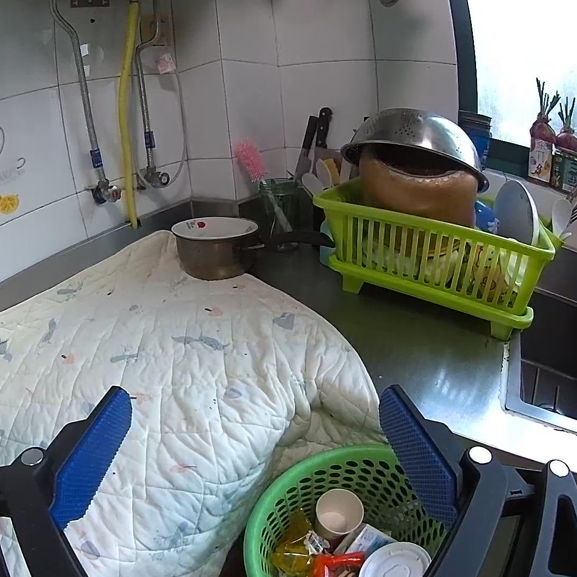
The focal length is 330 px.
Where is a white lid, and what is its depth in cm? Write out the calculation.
Position in the image: (205, 227)
Opposite edges: (171, 228), (257, 228)
Size in the image = 257 - 171 = 86 px
Actual size ≈ 18.9 cm
Depth = focal length · actual size / size in the image = 330 · 18.9 / 86 = 72.5 cm
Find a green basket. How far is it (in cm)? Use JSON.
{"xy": [369, 471], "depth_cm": 39.5}
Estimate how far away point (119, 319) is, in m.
0.577
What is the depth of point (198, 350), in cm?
48.2
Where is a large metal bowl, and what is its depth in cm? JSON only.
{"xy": [405, 127], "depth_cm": 40.9}
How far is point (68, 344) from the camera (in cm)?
51.6
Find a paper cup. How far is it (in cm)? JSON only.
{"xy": [340, 511], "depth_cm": 39.3}
